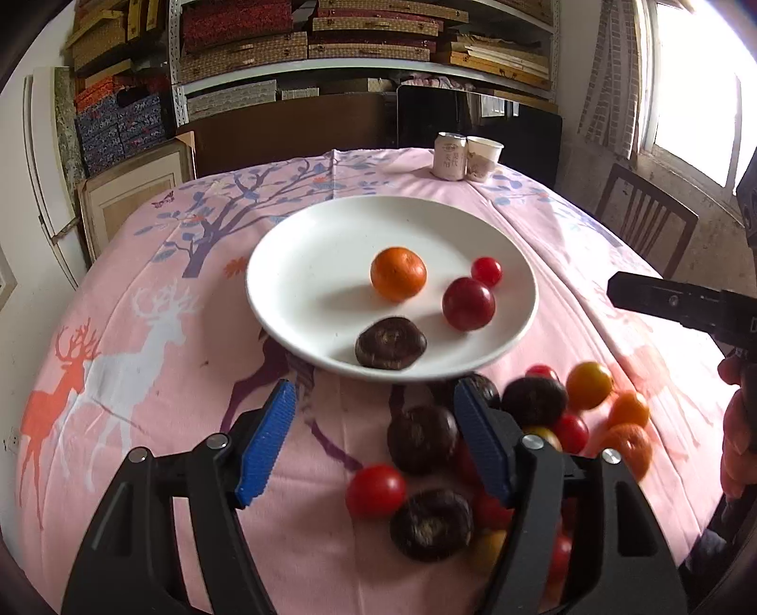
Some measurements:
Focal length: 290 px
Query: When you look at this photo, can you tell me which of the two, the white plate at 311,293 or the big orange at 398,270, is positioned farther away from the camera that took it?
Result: Probably the white plate.
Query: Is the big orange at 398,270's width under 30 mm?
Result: no
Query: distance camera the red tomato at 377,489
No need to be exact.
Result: I'd estimate 12 cm.
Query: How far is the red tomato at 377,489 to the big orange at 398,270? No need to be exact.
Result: roughly 15 cm
